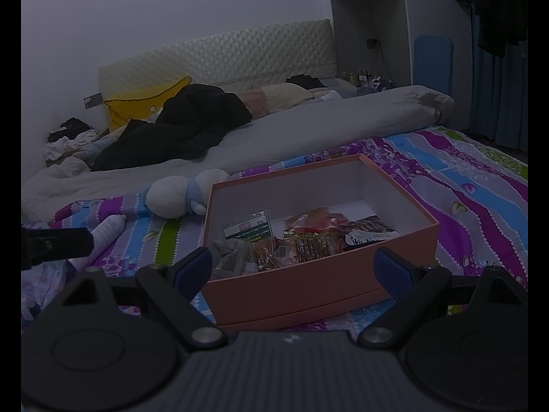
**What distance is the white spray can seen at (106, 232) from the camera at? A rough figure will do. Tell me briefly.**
It's roughly 665 millimetres from the lens.

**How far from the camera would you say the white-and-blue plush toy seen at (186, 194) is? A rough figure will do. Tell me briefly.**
693 millimetres, roughly.

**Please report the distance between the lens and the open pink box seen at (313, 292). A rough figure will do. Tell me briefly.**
About 375 millimetres from the camera.

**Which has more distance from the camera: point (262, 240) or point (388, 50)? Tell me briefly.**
Point (388, 50) is the farther one.

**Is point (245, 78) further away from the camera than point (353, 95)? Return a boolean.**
True

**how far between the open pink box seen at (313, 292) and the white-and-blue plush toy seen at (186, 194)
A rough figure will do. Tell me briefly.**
That's roughly 436 millimetres.

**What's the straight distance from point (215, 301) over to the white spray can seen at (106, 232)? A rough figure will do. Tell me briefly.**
Roughly 467 millimetres in a straight line.

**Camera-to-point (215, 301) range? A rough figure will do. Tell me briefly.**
Depth: 367 millimetres.

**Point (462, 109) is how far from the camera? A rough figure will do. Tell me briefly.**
Depth: 2027 millimetres.

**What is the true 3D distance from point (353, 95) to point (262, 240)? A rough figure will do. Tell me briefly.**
The distance is about 1127 millimetres.

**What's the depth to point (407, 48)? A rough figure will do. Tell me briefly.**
I'd estimate 1716 millimetres.

